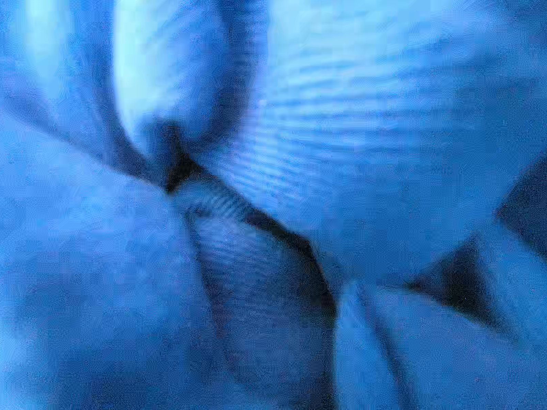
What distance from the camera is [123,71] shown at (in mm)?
53

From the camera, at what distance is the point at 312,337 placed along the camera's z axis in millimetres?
62

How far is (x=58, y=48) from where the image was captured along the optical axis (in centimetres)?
5.4

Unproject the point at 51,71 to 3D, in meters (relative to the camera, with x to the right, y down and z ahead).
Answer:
(-0.051, -0.029, 0.056)

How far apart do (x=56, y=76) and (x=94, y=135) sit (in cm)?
1.4

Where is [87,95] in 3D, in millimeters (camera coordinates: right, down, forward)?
(-44, -24, 57)

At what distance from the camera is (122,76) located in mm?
53

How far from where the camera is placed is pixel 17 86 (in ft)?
0.189

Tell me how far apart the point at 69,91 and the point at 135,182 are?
0.95 inches

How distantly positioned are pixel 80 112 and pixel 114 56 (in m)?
0.016

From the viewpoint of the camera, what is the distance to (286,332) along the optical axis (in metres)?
0.061

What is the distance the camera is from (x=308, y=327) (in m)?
0.063

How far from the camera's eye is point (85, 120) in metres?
0.058

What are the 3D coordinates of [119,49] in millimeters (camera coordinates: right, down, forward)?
(-34, -32, 52)

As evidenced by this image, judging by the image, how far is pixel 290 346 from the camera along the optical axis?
6.0cm
